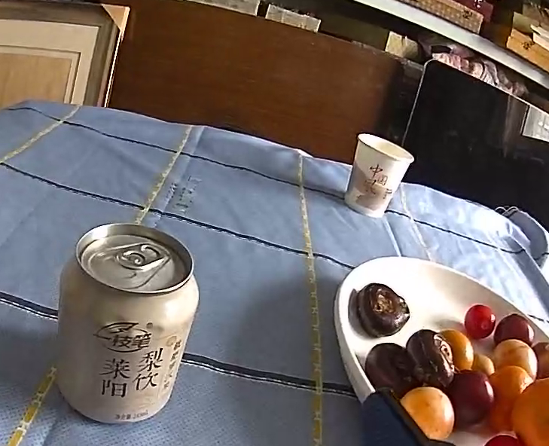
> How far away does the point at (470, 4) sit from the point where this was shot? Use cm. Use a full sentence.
The estimated depth of the point at (470, 4) from the camera is 127.8 cm.
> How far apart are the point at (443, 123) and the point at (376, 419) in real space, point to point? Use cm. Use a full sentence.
The real-world distance between the point at (443, 123) and the point at (376, 419) is approximately 131.7 cm.
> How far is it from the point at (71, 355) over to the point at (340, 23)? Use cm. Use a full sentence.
The point at (340, 23) lies at a distance from the point at (71, 355) of about 138.5 cm.
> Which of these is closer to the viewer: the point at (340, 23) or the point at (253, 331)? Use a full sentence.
In the depth comparison of the point at (340, 23) and the point at (253, 331), the closer one is the point at (253, 331).
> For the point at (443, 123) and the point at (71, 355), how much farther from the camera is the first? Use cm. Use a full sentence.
Relative to the point at (71, 355), the point at (443, 123) is further back by 109.2 cm.
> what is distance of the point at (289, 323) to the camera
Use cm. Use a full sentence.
The estimated depth of the point at (289, 323) from the camera is 33.6 cm.
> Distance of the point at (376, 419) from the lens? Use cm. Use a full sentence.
The point at (376, 419) lies at roughly 10.7 cm from the camera.
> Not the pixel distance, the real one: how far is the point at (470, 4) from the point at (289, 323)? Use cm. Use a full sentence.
The 3D distance between the point at (470, 4) and the point at (289, 323) comes to 137.7 cm.
